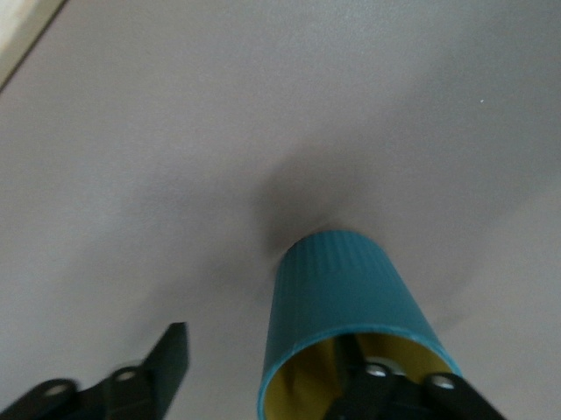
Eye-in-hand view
Straight-line distance, the dark teal ribbed cup @ (x=341, y=289) to the point at (x=520, y=258)? I need it in m.
0.136 m
What's the distance to the point at (x=304, y=283) from the camera position? I need it in m.
0.161 m
depth from camera for the dark teal ribbed cup @ (x=341, y=289)
I need it in m.
0.146 m
how far away is the point at (x=60, y=304) from the camera in this shot
I need it in m.
0.232 m
